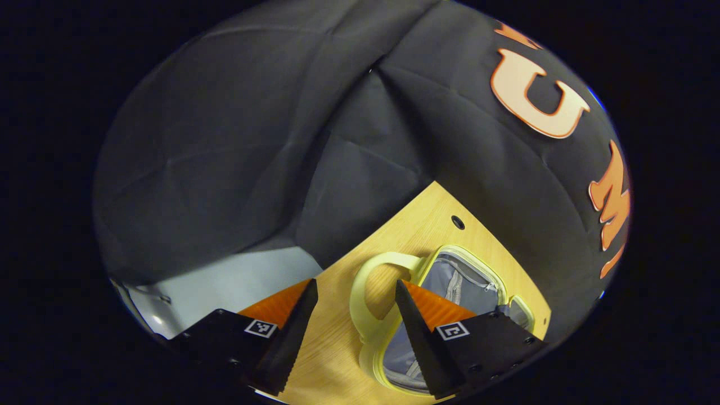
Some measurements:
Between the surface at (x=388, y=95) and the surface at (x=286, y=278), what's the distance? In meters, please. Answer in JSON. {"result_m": 1.006}
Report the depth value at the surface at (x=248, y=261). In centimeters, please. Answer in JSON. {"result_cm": 75.3}
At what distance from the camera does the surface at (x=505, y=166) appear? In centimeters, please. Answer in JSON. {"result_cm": 42.2}
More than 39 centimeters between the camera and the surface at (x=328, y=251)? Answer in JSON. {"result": true}
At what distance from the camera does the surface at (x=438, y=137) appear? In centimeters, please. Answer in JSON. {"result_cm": 52.0}
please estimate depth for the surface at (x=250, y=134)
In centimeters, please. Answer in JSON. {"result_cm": 39.4}
